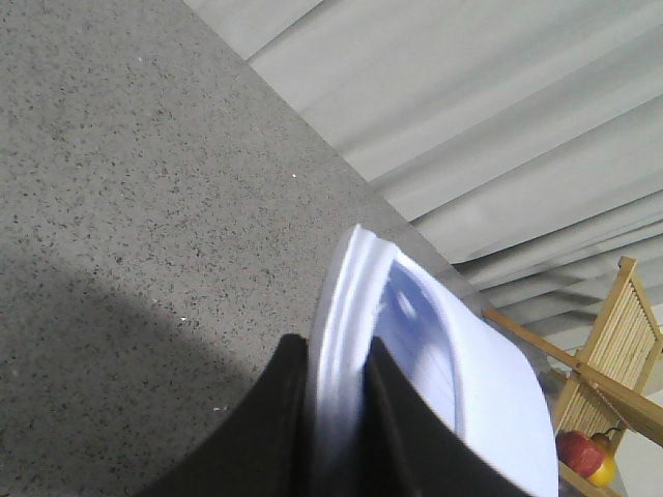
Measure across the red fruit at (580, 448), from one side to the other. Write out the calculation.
True size ≈ 5.4 cm
Edges: (567, 464), (588, 439)
Size in the image = sqrt((588 - 567)^2 + (464 - 439)^2) = 33 px
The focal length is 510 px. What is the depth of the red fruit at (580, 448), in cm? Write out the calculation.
Depth = focal length * true size / size in the image = 510 * 5.4 / 33 = 83.5 cm
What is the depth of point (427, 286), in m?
0.16
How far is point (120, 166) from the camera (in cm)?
34.5
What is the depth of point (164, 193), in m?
0.37
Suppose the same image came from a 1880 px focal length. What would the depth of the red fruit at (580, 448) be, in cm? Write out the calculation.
Depth = focal length * true size / size in the image = 1880 * 5.4 / 33 = 307.6 cm
